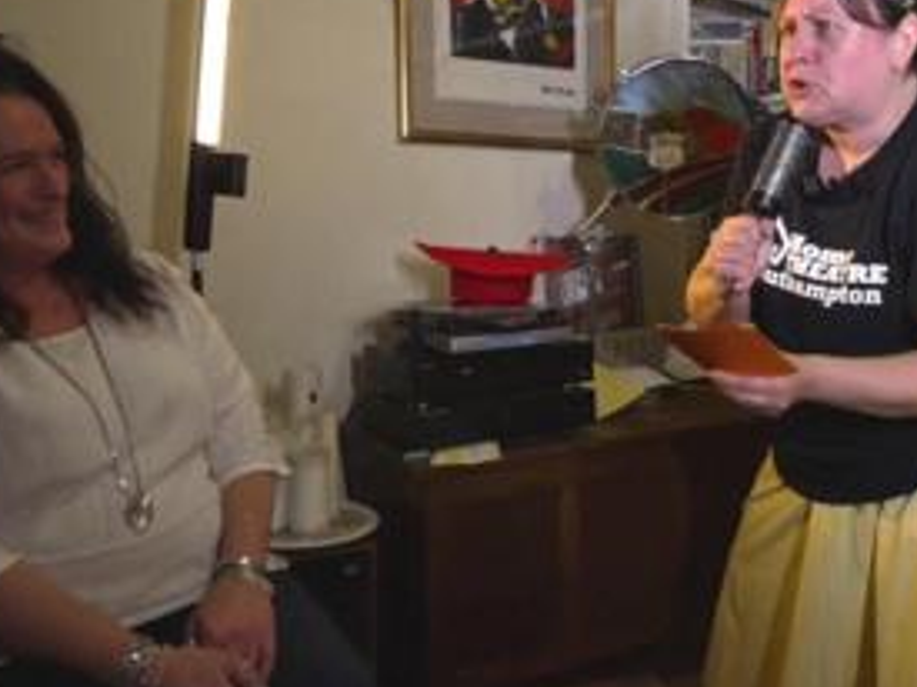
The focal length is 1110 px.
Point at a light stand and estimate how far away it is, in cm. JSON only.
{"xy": [211, 91], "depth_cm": 171.2}
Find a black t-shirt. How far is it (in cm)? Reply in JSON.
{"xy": [895, 291], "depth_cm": 127.3}
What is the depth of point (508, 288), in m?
2.08
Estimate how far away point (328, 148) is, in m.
2.21
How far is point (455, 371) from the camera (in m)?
1.92
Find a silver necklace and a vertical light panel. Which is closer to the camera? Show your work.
Silver necklace: pixel (111, 441), depth ≈ 133.2 cm
Vertical light panel: pixel (215, 21), depth ≈ 172.0 cm
Compare the depths: 133.2 < 172.0
Answer: silver necklace
